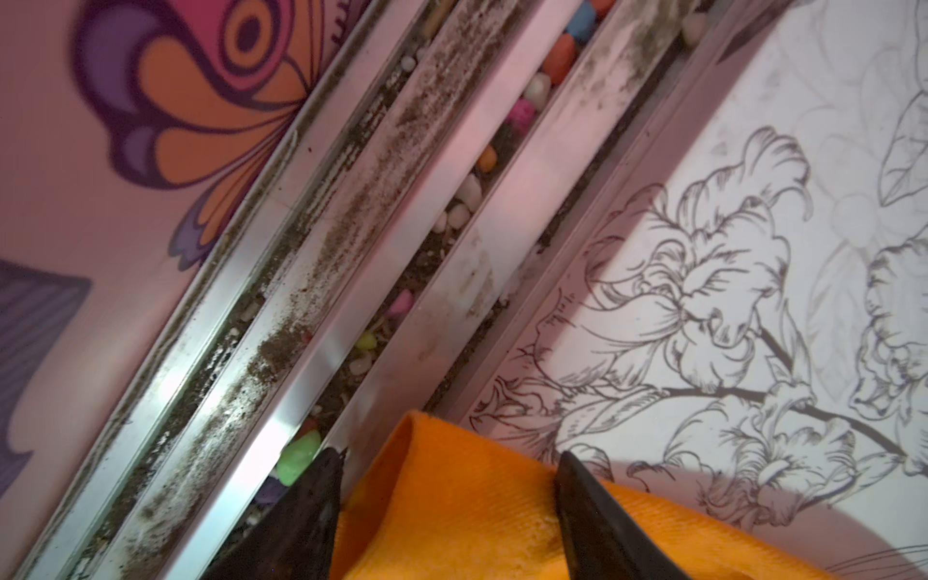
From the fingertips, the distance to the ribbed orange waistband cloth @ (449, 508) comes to 17 mm.
